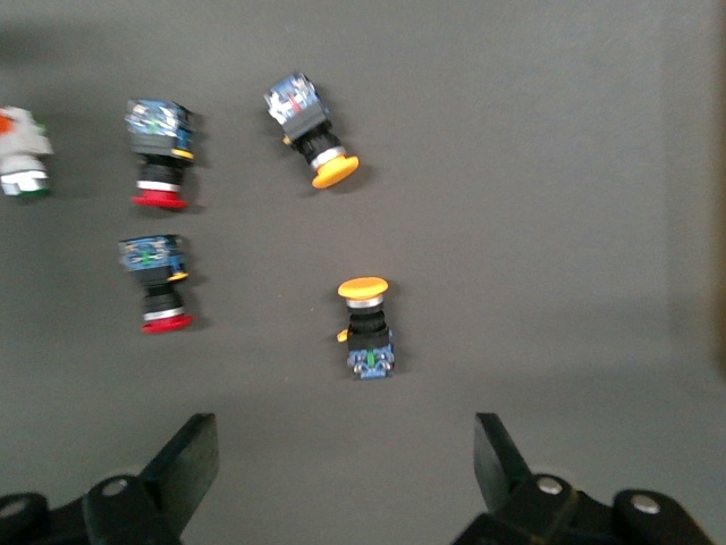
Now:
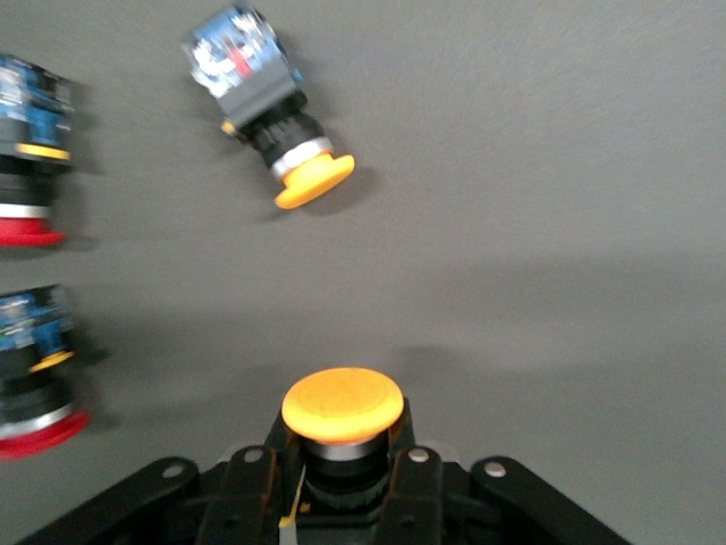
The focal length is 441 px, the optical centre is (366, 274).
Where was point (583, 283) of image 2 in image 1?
[505, 239]
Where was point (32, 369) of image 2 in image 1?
[168, 279]
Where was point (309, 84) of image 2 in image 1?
[333, 116]
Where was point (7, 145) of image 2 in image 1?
[166, 150]
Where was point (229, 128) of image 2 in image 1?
[287, 141]
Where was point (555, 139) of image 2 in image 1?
[484, 148]
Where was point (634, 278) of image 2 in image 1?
[539, 237]
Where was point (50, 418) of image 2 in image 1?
[172, 312]
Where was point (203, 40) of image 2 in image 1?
[275, 92]
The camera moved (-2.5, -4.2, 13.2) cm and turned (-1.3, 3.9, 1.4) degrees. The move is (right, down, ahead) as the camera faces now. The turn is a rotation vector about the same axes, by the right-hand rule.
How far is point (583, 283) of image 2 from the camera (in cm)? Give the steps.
Same point in image 1: (505, 239)
Lens distortion: small
Corrected for the turn = (505, 239) rotated by (1.3, -3.9, -1.4) degrees = (472, 227)
Disparity in x = 472 - 583 = -111 px
Pixels from centre = 472 - 366 = 106 px
Depth = (focal length · move right - pixels from centre · move ahead) / disparity = (441 · (-2.5) - 106 · 13.2) / (-111) = (-1102.5 - 1399.2) / (-111) = -2501.7 / (-111) = 22.5 cm
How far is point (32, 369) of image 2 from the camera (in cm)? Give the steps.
Same point in image 1: (168, 279)
Lens distortion: small
Corrected for the turn = (168, 279) rotated by (1.3, -3.9, -1.4) degrees = (131, 274)
Disparity in x = 131 - 32 = 99 px
Pixels from centre = 131 - 366 = -235 px
Depth = (focal length · move right - pixels from centre · move ahead) / disparity = (441 · (-2.5) - (-235) · 13.2) / 99 = (-1102.5 - (-3102)) / 99 = 1999.5 / 99 = 20.2 cm
